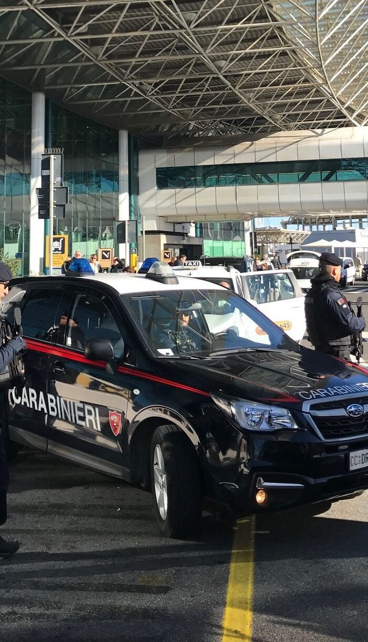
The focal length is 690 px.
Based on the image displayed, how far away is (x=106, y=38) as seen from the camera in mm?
30344

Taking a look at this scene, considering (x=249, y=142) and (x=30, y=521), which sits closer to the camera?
(x=30, y=521)

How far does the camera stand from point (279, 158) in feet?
151

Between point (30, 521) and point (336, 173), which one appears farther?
point (336, 173)

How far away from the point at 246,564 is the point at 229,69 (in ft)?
108

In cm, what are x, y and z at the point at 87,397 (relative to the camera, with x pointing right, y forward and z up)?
(-70, 498, -55)

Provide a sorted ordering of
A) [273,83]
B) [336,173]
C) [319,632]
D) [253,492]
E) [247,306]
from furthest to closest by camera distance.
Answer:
[336,173] → [273,83] → [247,306] → [253,492] → [319,632]

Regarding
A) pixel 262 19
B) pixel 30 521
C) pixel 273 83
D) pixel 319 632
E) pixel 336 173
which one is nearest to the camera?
pixel 319 632

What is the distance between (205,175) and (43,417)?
142 feet

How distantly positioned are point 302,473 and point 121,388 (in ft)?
4.57

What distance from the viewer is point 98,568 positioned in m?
4.01

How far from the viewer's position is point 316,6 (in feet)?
82.1

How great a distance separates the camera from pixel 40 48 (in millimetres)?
29922

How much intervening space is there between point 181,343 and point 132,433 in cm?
81

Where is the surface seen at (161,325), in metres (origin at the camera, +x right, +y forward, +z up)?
(-0.17, 5.09, -0.04)

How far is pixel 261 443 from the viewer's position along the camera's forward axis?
394 centimetres

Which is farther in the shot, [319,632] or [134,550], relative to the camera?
[134,550]

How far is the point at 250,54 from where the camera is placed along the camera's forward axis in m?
32.7

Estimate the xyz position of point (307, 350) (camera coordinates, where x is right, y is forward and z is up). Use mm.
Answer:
(982, 5473, -239)

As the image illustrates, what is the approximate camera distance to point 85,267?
19.9 feet

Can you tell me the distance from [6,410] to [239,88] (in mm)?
35996

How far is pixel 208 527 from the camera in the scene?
4.64 meters

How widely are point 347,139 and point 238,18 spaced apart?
18.1 meters
